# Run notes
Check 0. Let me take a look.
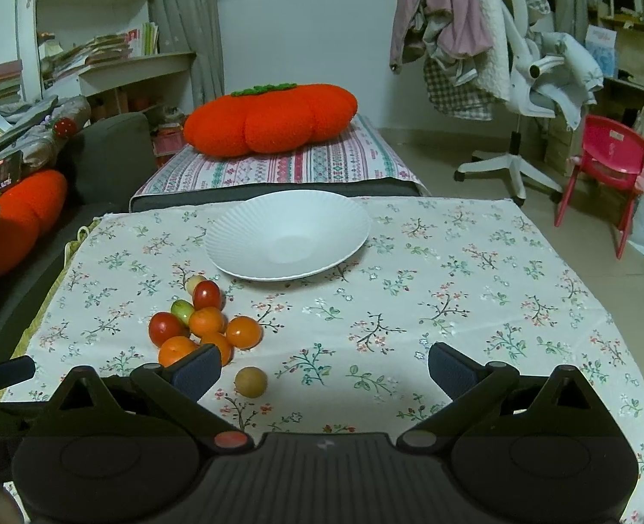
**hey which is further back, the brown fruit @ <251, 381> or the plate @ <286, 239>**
The plate.

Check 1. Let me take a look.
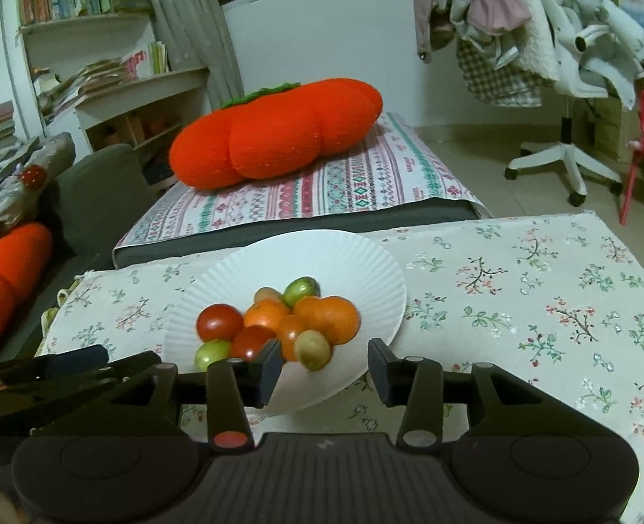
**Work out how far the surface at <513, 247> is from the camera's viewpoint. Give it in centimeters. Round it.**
32 cm.

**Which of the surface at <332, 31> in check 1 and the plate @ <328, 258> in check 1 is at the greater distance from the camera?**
The surface at <332, 31> in check 1.

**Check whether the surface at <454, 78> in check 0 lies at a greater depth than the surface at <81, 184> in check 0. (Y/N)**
Y.

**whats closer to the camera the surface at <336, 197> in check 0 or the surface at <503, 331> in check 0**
The surface at <503, 331> in check 0.

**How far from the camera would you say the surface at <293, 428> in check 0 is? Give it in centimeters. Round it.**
23 cm.

